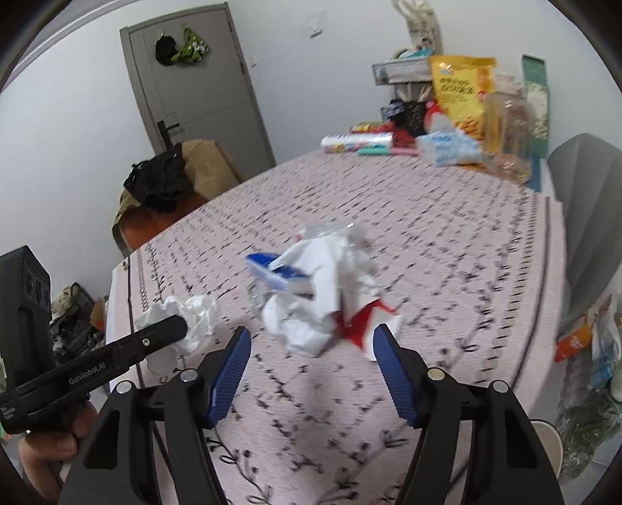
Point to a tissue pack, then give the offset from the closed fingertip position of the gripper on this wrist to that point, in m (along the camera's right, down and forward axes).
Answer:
(447, 150), offset (0.284, -0.280, 0.268)

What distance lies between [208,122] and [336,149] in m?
1.40

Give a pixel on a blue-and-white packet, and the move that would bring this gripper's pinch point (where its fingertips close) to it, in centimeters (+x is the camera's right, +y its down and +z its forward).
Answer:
[278, 274], offset (-3.0, -3.0, 7.8)

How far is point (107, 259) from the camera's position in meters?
1.28

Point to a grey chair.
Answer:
[591,218]

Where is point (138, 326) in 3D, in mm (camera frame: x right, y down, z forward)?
(-128, 44, 139)

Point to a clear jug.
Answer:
[505,136]

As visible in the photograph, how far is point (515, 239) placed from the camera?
22.4 cm

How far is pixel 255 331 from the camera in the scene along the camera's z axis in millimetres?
219

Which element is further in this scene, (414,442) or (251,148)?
(251,148)

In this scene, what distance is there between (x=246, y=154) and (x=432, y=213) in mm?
1822

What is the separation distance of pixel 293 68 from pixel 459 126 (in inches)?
46.35

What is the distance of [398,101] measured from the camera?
75.0 centimetres

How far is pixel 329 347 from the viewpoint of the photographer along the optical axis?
190 mm

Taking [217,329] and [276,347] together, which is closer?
[276,347]

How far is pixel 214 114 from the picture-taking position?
1.42 metres

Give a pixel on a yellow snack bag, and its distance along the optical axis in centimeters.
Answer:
(463, 93), 40.9 centimeters

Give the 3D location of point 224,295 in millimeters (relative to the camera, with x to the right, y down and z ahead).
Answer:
(-103, 34, 270)

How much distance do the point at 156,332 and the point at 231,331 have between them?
95mm

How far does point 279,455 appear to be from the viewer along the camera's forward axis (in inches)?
5.03

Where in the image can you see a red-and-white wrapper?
(369, 317)

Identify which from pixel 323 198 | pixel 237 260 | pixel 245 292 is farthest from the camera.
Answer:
pixel 323 198

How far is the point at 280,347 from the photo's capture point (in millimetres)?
201
